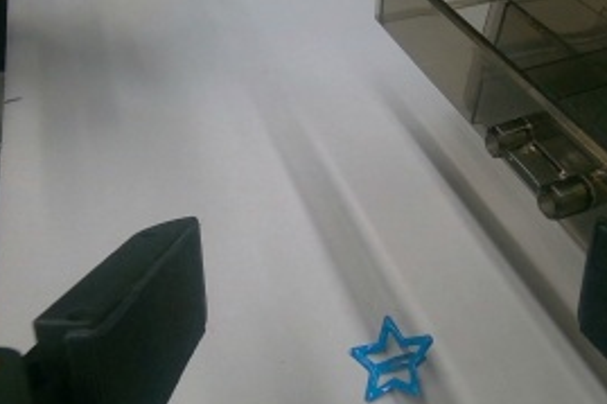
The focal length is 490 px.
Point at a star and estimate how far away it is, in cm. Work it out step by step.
Pixel: (409, 359)
Opposite edges: (380, 396), (396, 326)
Size in the image = √((396 - 380)² + (396 - 326)²) = 72 px
True size ≈ 2.6 cm
Distance = focal length × true size / size in the image = 490 × 2.6 / 72 = 17.7 cm
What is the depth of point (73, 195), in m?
0.231
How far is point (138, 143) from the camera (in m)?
0.256
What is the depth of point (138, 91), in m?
0.285
